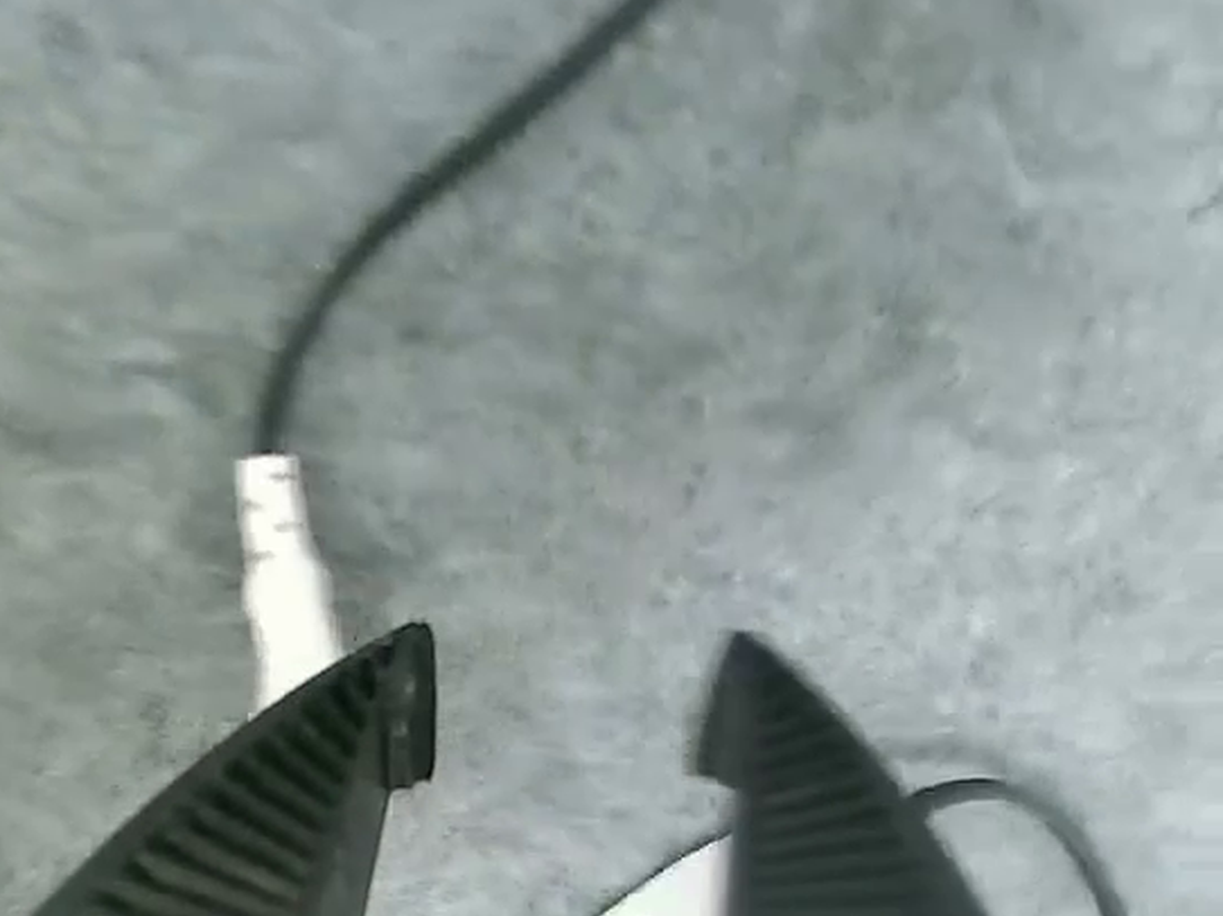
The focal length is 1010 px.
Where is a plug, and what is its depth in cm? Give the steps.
Position in the image: (280, 565)
Edges: (243, 584), (328, 574)
Span in the image = √((328 - 243)² + (584 - 574)²) = 86 px
Actual span ≈ 1.3 cm
Distance = focal length · actual span / span in the image = 1010 · 1.3 / 86 = 15.3 cm
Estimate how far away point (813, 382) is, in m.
0.172
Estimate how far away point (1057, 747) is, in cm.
20.7
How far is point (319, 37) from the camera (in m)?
0.140
